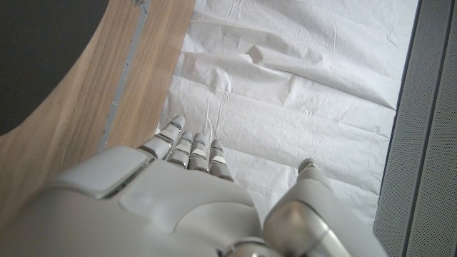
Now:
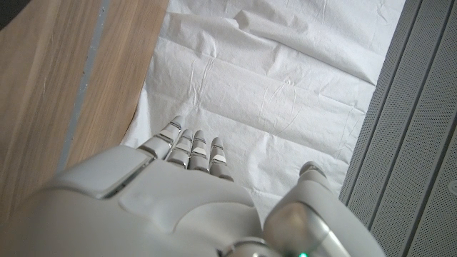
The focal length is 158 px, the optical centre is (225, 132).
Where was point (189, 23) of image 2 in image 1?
[203, 60]
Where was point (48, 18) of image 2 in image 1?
[74, 85]
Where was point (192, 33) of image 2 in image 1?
[206, 70]
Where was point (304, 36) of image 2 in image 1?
[319, 66]
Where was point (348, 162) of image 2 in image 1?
[377, 193]
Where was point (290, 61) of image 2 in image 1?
[306, 91]
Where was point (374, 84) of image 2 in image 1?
[394, 108]
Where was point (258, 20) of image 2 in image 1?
[272, 54]
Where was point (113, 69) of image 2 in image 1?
[132, 118]
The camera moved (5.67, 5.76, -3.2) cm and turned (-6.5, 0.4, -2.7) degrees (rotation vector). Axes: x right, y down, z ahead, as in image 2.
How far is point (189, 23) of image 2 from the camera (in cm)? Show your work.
Same point in image 1: (203, 60)
Lens distortion: small, but non-square pixels can throw off triangulation
Estimated depth ≈ 54.3 cm
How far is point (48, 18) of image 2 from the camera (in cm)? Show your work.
Same point in image 1: (74, 85)
Lens distortion: small, but non-square pixels can throw off triangulation
Estimated depth ≈ 19.8 cm
